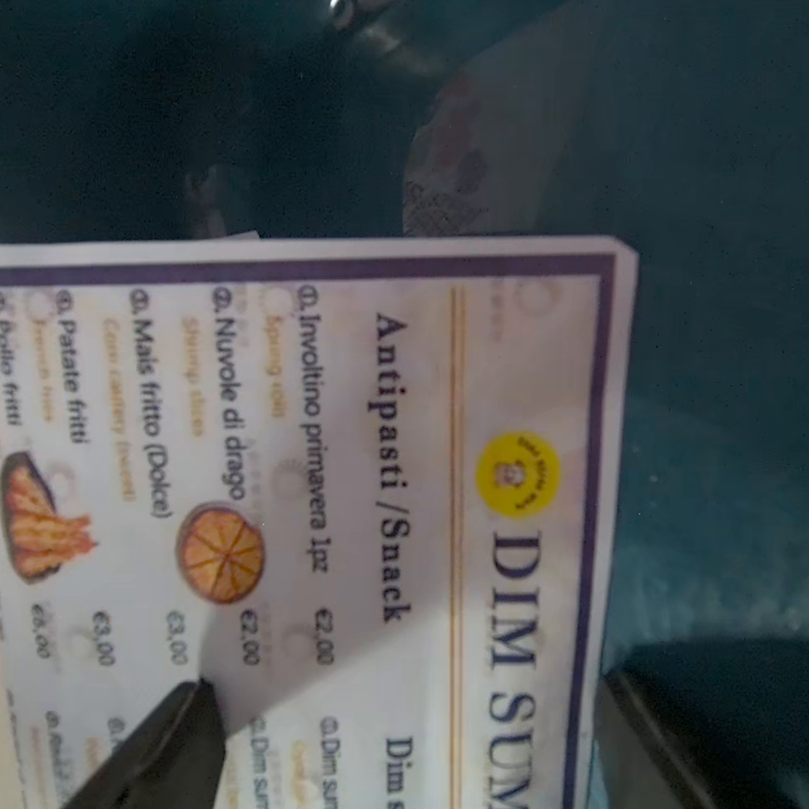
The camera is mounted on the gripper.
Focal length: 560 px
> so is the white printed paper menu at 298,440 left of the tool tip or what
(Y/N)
Y
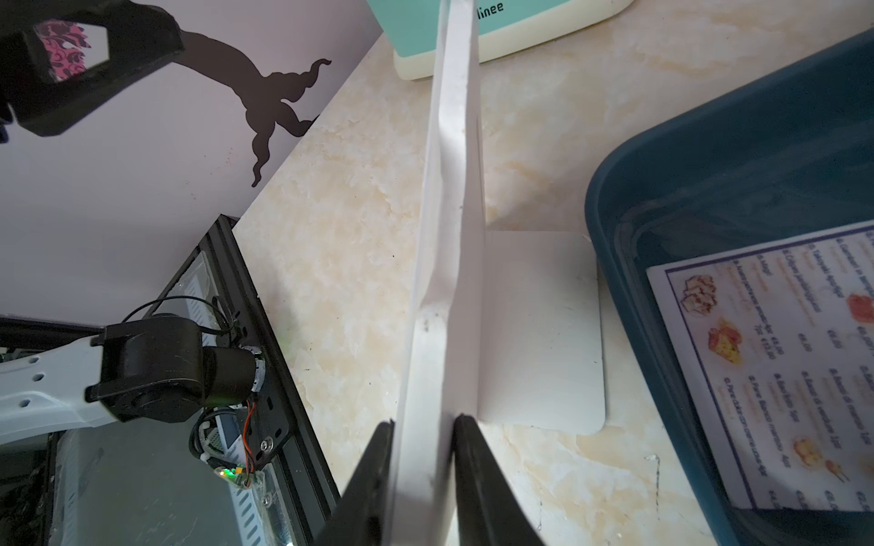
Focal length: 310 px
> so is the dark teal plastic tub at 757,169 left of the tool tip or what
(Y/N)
N
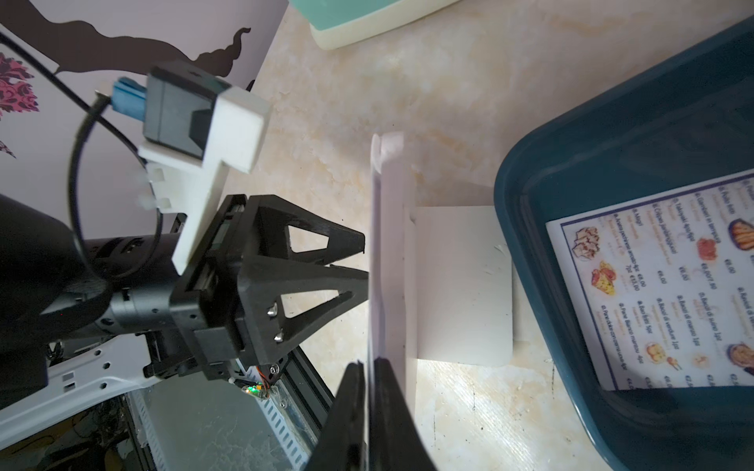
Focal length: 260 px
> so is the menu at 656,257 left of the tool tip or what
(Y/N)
N
